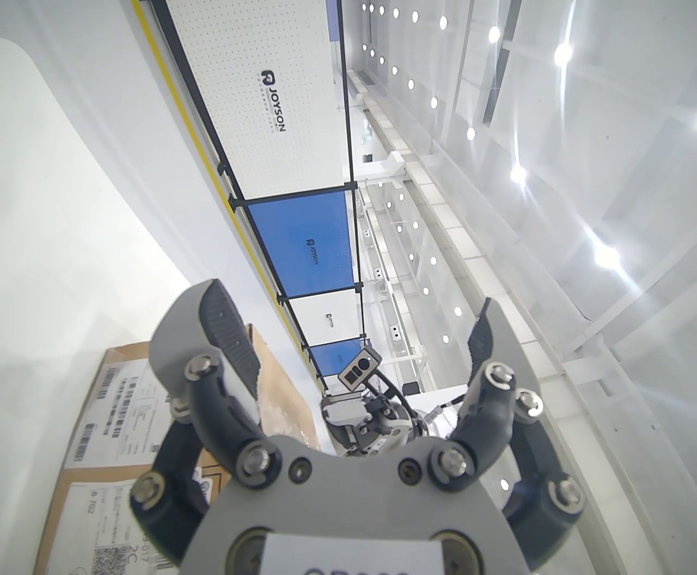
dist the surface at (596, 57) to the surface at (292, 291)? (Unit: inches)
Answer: 183.7 in
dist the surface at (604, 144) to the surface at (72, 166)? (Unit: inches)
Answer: 181.2 in
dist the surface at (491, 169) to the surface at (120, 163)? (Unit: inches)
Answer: 209.5 in
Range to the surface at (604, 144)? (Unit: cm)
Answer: 293.8 cm
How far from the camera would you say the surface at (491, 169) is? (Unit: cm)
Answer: 471.0 cm
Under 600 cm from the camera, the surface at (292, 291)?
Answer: Yep
